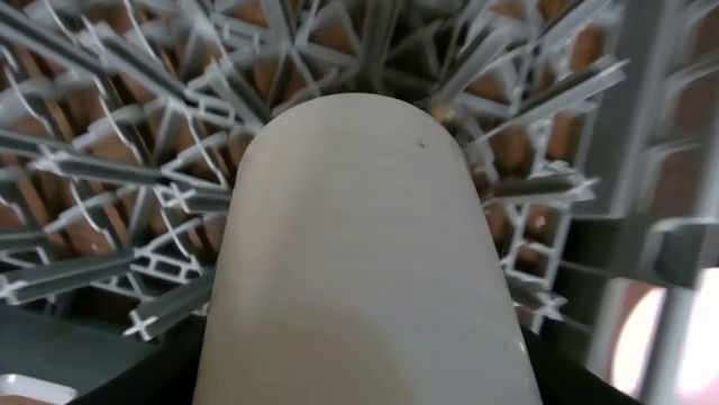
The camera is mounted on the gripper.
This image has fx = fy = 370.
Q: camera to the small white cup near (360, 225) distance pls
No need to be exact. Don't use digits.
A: Seven centimetres.
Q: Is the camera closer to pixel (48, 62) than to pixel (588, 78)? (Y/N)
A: N.
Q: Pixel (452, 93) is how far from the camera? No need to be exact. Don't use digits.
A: Twenty-two centimetres.
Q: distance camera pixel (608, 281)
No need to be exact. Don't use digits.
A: Nineteen centimetres.
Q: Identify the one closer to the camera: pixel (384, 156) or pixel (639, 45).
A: Pixel (384, 156).
